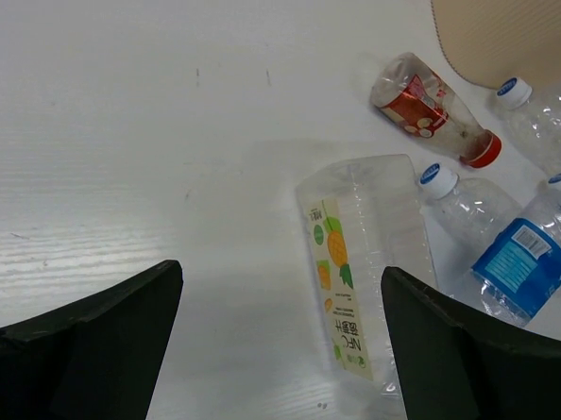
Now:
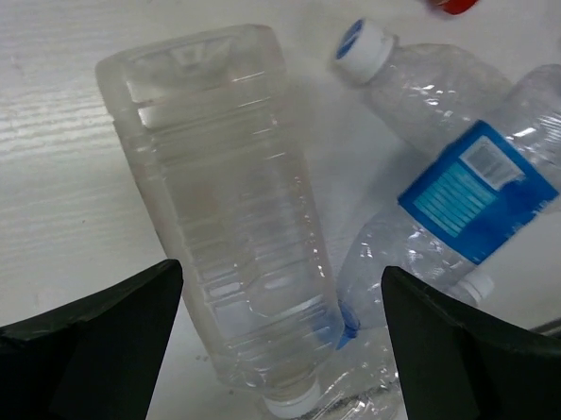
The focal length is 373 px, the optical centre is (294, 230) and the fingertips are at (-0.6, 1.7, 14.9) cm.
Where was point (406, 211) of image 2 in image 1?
[480, 275]
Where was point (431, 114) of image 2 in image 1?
[481, 220]
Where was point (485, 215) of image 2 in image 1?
[532, 278]
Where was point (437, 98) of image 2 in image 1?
[485, 209]
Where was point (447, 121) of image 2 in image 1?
[490, 225]
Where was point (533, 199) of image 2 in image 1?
[559, 267]
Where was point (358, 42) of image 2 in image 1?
[438, 174]
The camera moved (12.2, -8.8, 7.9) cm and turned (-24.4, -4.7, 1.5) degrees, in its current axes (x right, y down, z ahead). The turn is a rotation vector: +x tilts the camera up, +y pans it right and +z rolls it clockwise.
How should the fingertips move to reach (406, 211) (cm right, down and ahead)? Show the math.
In image 1: (480, 275)
Lens distortion: small
Corrected for the turn = (480, 275) rotated by (24.4, 4.7, -1.5) degrees = (529, 104)
Disparity in x = 529 − 406 = 123 px
Pixels from centre = 529 − 294 = 235 px
Depth = (focal length × move right − pixels from centre × move ahead) / disparity = (373 × 12.2 − 235 × 7.9) / 123 = (4550.6 − 1856.5) / 123 = 2694.1 / 123 = 21.9 cm
Right of the camera = (x − centre x) × depth / focal length = (406 − 294) × 21.9 / 373 = 6.6 cm
Down from the camera = (y − centre y) × depth / focal length = (211 − 230) × 21.9 / 373 = -1.1 cm
From the fingertips = (right, down, depth) − fingertips = (6.6, -1.1, 21.9) − (-0.6, 1.7, 14.9) = (7.2, -2.8, 7.0) cm
Between the fingers? no
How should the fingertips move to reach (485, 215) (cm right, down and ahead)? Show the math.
In image 1: (532, 278)
Lens distortion: small
Corrected for the turn = (532, 278) rotated by (24.4, 4.7, -1.5) degrees = (588, 106)
Disparity in y = 106 − 215 = -109 px
Pixels from centre = 106 − 230 = -124 px
Depth = (focal length × move down − pixels from centre × move ahead) / disparity = (373 × (-8.8) − (-124) × 7.9) / (-109) = (-3282.4 − (-979.6)) / (-109) = -2302.8 / (-109) = 21.1 cm
Right of the camera = (x − centre x) × depth / focal length = (485 − 294) × 21.1 / 373 = 10.8 cm
Down from the camera = (y − centre y) × depth / focal length = (215 − 230) × 21.1 / 373 = -0.8 cm
From the fingertips = (right, down, depth) − fingertips = (10.8, -0.8, 21.1) − (-0.6, 1.7, 14.9) = (11.4, -2.5, 6.2) cm
Between the fingers? no
